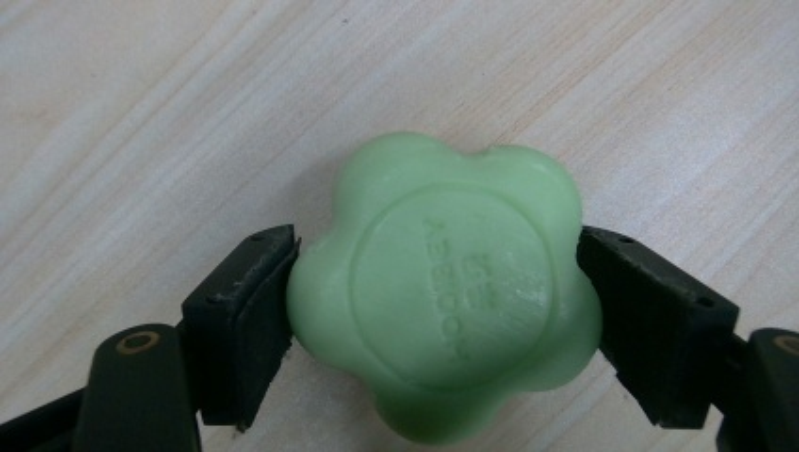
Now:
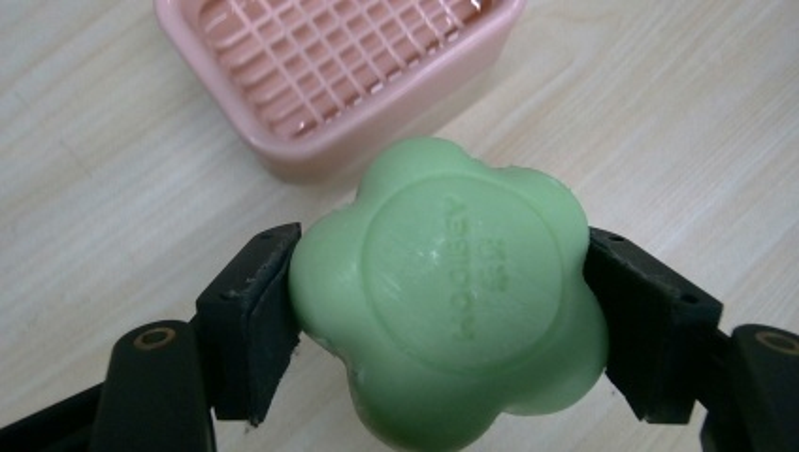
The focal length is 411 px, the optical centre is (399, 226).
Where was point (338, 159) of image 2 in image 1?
out of view
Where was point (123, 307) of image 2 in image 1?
out of view
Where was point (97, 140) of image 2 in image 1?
out of view
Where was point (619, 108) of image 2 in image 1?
out of view
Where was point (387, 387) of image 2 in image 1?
moved
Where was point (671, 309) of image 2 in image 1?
on the gripper
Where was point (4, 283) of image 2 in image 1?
out of view
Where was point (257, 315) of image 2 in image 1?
on the gripper
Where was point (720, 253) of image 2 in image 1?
out of view
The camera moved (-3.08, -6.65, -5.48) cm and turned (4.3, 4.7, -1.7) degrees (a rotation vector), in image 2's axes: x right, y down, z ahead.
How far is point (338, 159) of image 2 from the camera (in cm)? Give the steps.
In image 1: out of view, so can't triangulate
Depth ≈ 15.6 cm
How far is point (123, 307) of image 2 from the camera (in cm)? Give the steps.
In image 1: out of view, so can't triangulate
Depth ≈ 15.9 cm
